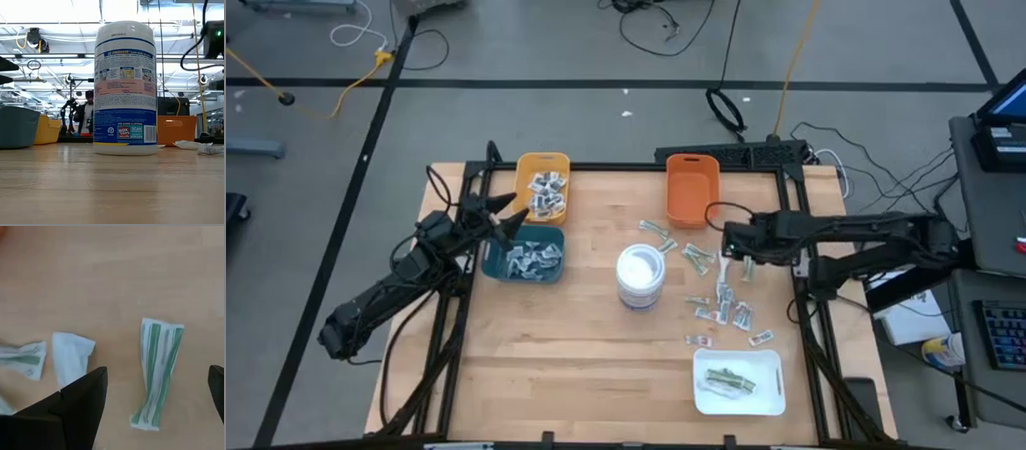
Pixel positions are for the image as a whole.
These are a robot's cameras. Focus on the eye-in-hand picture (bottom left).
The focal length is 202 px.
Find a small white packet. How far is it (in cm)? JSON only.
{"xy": [70, 357], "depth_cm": 16.2}
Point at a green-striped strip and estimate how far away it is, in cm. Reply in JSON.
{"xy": [157, 370], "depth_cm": 16.5}
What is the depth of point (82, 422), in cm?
7.2
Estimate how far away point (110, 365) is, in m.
0.17
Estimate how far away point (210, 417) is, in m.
0.17
